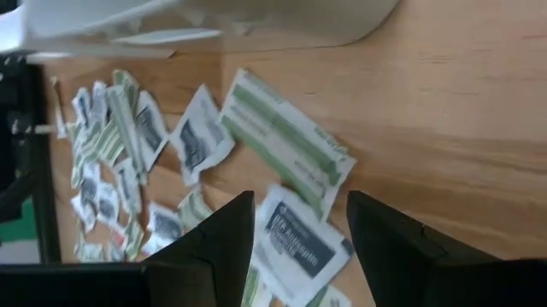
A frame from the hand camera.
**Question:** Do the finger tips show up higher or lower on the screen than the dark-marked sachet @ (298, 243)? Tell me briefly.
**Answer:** In the shot, the finger tips appear higher than the dark-marked sachet @ (298, 243).

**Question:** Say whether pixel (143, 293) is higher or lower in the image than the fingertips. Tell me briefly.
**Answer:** Pixel (143, 293) is lower in the image.

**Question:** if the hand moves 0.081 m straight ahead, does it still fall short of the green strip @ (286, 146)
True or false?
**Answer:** False.

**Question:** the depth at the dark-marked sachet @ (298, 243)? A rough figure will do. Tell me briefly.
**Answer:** Estimated at 0.14 m.

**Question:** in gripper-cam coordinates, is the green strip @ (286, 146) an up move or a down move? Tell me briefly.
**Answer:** The gripper should go up.

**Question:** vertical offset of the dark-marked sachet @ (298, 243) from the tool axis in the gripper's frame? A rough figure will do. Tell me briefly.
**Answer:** It's 0.03 m down in the gripper's frame.

